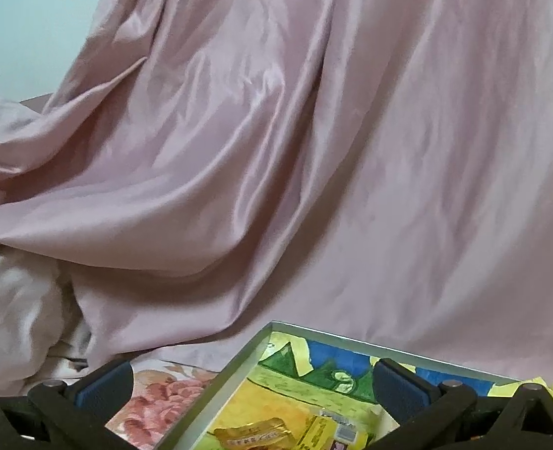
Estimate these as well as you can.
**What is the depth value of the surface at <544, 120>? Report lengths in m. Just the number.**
0.354

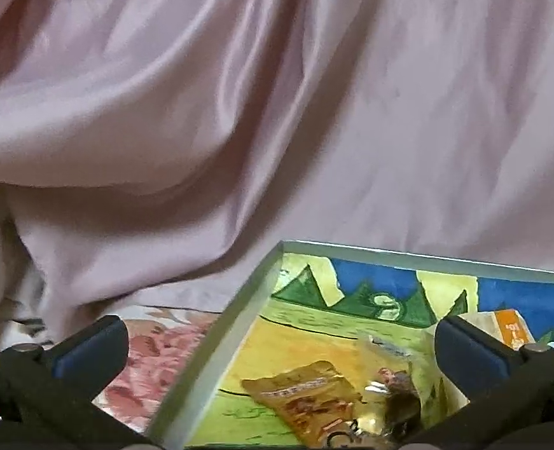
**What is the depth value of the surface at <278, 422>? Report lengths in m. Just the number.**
0.248

